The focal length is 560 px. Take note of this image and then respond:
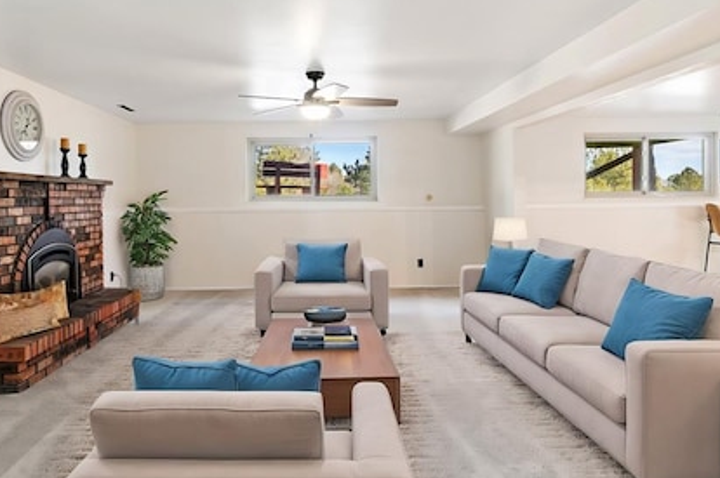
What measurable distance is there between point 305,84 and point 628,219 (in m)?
4.97

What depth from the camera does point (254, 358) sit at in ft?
11.0

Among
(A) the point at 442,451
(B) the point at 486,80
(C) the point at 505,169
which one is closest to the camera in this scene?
(A) the point at 442,451

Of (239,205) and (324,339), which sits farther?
(239,205)

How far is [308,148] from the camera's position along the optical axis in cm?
778

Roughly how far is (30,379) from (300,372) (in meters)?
2.78

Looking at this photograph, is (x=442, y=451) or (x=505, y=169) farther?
(x=505, y=169)

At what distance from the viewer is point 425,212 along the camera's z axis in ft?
25.5

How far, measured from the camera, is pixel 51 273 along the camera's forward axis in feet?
15.3

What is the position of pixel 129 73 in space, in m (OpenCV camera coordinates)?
(-1.91, -1.37, 4.41)

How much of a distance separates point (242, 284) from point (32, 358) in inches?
156

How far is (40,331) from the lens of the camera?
3.95 metres

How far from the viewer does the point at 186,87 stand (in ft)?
16.4

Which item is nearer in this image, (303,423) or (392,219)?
(303,423)

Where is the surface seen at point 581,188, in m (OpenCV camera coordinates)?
(2.88, -0.68, 7.65)

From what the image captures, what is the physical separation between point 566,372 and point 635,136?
227 inches

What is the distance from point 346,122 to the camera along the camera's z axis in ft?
24.3

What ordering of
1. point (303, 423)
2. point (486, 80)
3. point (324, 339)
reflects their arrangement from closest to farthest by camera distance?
point (303, 423)
point (324, 339)
point (486, 80)

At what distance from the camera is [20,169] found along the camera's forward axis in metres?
4.44

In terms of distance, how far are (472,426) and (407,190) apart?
15.8 ft

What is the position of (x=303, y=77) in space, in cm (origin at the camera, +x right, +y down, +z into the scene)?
(-48, -138, 465)

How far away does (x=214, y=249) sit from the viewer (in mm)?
7534

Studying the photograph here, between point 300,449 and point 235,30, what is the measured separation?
258cm
